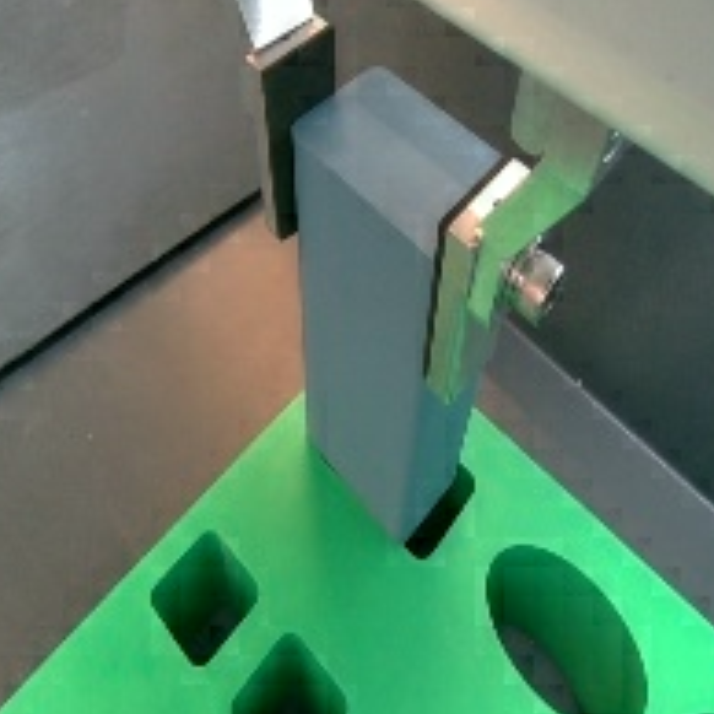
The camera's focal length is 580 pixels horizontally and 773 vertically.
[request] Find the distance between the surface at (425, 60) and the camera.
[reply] 32.3 centimetres
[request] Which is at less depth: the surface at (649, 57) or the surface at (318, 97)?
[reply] the surface at (649, 57)
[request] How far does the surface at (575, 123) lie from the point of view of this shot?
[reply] 9.1 centimetres
